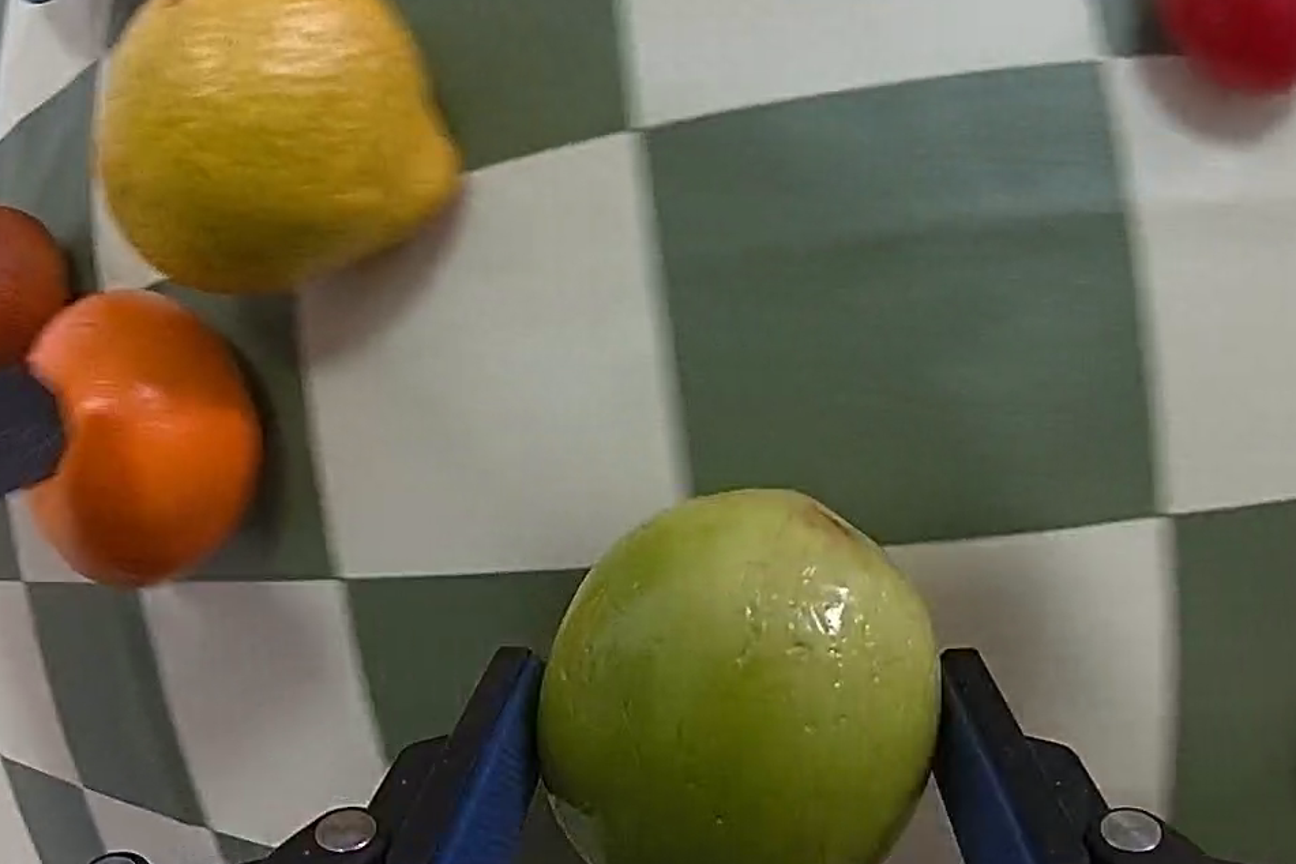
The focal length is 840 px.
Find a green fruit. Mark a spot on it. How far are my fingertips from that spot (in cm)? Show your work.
Where the fingertips would meet: at (740, 681), depth ~ 12.9 cm
Green fruit: at (736, 720), depth ~ 9.0 cm
Forward = object depth - fingertip depth = 9.0 - 12.9 = -3.9 cm
Right of the fingertips ~ -0.1 cm
Down from the fingertips ~ -0.7 cm
Distance = sqrt(forward**2 + right**2 + down**2) = sqrt((-3.9)**2 + (-0.1)**2 + (-0.7)**2) = 4.0 cm
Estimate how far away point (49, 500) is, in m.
0.123
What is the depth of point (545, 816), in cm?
15.8
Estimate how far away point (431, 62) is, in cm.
14.4
